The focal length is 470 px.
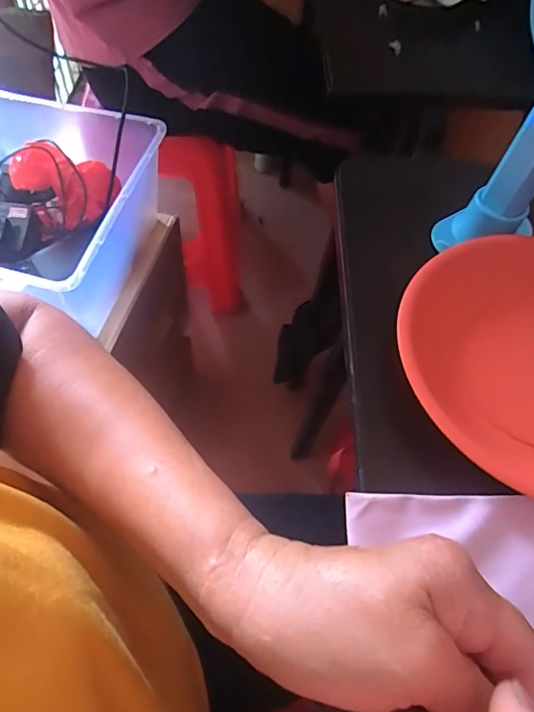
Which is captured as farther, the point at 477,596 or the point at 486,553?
the point at 486,553

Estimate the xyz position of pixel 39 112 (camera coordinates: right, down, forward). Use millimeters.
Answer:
(-325, -345, 657)

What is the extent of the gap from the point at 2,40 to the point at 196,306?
2.145 ft

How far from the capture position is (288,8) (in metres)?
1.117

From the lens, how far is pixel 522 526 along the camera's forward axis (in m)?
0.268

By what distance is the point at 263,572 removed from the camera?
18.0cm

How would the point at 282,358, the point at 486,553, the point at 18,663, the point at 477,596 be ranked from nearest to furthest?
the point at 18,663 → the point at 477,596 → the point at 486,553 → the point at 282,358

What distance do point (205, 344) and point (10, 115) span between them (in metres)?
0.682

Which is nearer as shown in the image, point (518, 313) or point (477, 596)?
point (477, 596)

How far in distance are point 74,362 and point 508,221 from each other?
32.3 cm

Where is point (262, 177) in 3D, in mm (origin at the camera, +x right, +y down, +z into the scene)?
(-18, -558, 1493)

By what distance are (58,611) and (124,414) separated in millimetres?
92

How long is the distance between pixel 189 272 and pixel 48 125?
476 mm

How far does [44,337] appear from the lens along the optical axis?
263 mm

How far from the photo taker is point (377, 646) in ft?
0.515

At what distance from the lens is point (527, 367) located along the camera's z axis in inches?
12.79

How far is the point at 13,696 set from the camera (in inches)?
5.69

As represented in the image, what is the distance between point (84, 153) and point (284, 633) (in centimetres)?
69.4

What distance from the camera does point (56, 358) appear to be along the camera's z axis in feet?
0.840

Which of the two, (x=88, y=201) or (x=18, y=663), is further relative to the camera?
(x=88, y=201)

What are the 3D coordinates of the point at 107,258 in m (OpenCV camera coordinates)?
(-0.190, -0.115, 0.548)

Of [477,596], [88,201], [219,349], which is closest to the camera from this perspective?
[477,596]

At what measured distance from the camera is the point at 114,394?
0.249 meters
